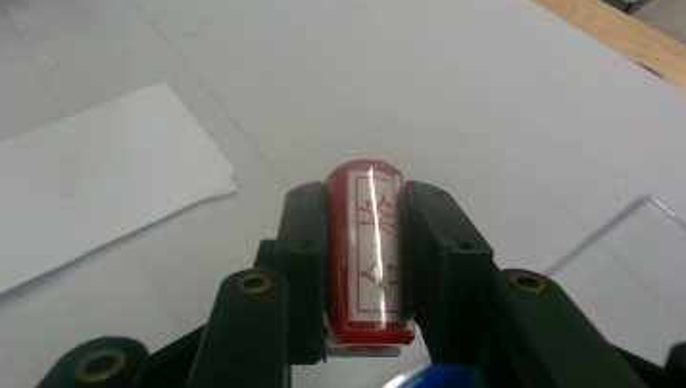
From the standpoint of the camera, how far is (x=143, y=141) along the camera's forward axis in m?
0.262

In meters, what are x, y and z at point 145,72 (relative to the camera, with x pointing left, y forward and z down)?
(0.146, 0.301, -0.090)

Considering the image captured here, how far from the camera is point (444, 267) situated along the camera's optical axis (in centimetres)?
7.5

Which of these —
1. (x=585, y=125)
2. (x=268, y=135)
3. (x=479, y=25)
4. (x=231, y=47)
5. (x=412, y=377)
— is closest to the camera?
(x=412, y=377)

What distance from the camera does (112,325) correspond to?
0.656 feet

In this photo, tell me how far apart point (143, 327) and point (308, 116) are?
0.165 m

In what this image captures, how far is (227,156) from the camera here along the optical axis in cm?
26.3

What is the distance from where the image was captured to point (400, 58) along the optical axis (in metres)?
0.328

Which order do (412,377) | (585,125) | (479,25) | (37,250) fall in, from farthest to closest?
(479,25), (585,125), (37,250), (412,377)

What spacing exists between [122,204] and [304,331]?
0.199 metres

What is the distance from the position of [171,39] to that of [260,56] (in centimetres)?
7.3

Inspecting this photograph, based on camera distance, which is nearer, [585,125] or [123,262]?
[123,262]

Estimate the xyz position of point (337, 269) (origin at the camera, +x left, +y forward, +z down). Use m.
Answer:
(0.001, 0.091, 0.016)

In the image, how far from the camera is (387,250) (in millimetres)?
93

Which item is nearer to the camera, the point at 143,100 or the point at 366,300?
the point at 366,300

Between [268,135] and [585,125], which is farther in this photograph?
[585,125]

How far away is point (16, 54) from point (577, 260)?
407 mm

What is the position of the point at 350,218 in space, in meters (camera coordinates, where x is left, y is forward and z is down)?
(-0.002, 0.095, 0.005)

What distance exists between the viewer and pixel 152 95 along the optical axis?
0.938 ft

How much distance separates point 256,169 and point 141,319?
4.17 inches

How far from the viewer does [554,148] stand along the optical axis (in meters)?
0.286

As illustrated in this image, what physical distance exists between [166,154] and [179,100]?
4.8 cm

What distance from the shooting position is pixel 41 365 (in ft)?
0.616
